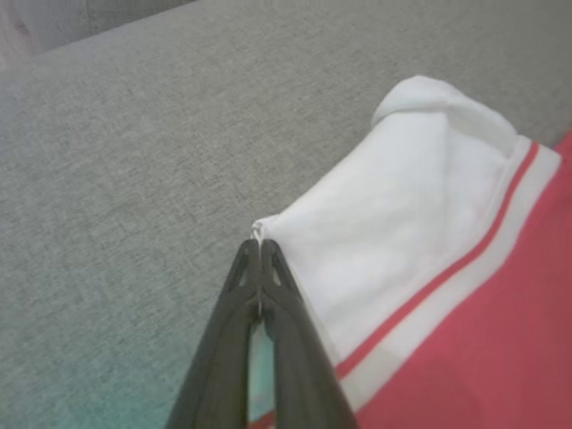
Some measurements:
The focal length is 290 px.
**Estimate the camera's range to the point at (105, 186). Roughly is fine. Reply in plain English.**
Close to 4 inches.

**Distance of the point at (78, 106) from the lens? Roughly is fine. Reply in plain English.**
It's 5 inches away.

**Of the point at (221, 322) and the point at (500, 180), which one is farther from the camera? Reply in plain English.**
Farther: the point at (500, 180)

**Estimate depth: the point at (127, 168). Roughly is fine. Reply in plain English.**
The depth is 4 inches.

**I want to know how far the white sleeve at (403, 196) is from the camera. Roughly is fine. Reply in plain English.**
The white sleeve at (403, 196) sits about 4 inches away.

**Depth estimate for the point at (447, 115), please. Roughly is fine. Reply in plain English.**
Looks like 5 inches.

**In this image, is the point at (503, 169) over 11 inches away from the camera? (Y/N)**
N

